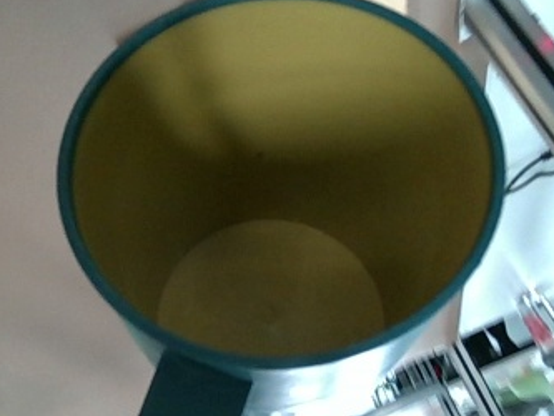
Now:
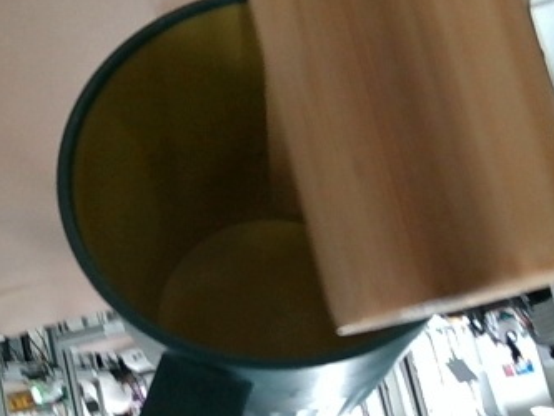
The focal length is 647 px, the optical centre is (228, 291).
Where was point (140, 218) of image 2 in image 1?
moved
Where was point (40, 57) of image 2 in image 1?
[10, 101]
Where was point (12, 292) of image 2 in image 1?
out of view
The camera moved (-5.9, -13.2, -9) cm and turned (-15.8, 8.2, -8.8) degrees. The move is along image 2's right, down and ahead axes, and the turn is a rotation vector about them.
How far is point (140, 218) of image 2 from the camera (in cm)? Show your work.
Same point in image 1: it moved, so can't triangulate
Estimated depth ≈ 17.0 cm
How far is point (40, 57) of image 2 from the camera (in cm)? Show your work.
Same point in image 1: (10, 101)
Lens distortion: small
Corrected for the turn = (10, 101) rotated by (15.8, -8.2, 8.8) degrees = (-86, -185)
Shift in y = -185 - 57 = -242 px
Pixels from centre = -185 - 291 = -476 px
Depth = (focal length × move down - pixels from centre × move ahead) / shift = (647 × (-13.2) - (-476) × (-9)) / (-242) = (-8540.4 - 4284) / (-242) = -12824.4 / (-242) = 53.0 cm
